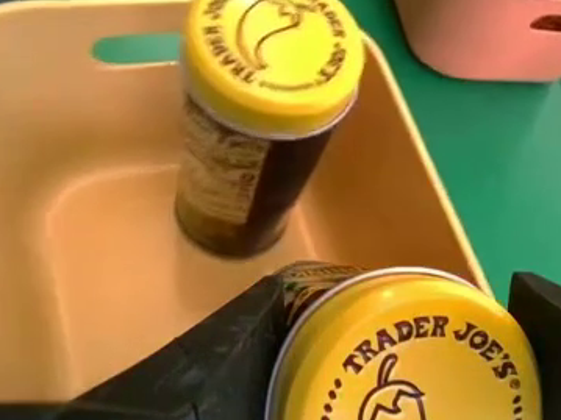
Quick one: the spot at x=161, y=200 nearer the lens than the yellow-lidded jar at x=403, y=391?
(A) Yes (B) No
B
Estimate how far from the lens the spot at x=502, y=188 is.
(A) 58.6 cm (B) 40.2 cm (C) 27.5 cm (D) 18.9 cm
C
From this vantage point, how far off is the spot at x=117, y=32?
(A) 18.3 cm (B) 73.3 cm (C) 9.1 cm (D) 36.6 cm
A
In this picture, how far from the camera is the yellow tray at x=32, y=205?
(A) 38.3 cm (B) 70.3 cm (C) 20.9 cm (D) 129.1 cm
C
